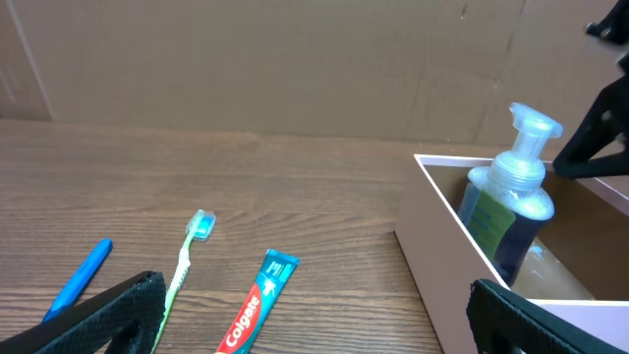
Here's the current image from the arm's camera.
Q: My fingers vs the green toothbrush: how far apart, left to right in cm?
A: 12.8 cm left
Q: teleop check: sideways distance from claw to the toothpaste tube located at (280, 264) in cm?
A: 3.4 cm left
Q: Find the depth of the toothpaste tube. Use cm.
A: 31.5 cm
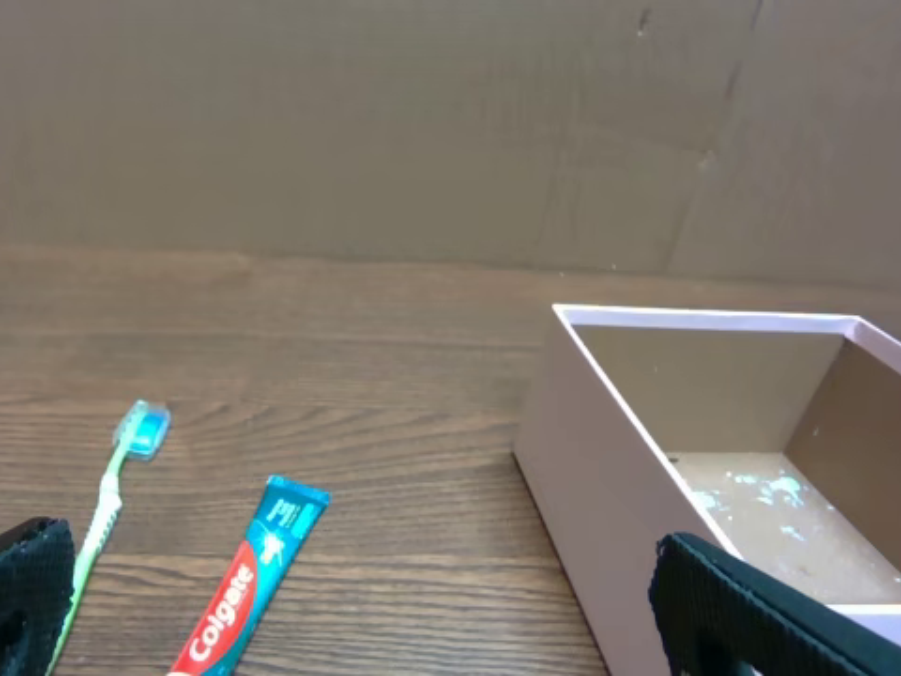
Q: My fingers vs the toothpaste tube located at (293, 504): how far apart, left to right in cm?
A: 3.4 cm left
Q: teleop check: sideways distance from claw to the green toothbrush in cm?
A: 12.8 cm left
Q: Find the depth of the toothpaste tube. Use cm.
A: 31.5 cm
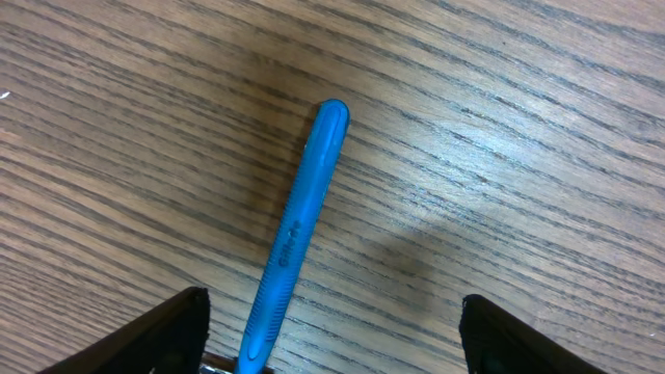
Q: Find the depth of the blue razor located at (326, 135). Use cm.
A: 10.1 cm
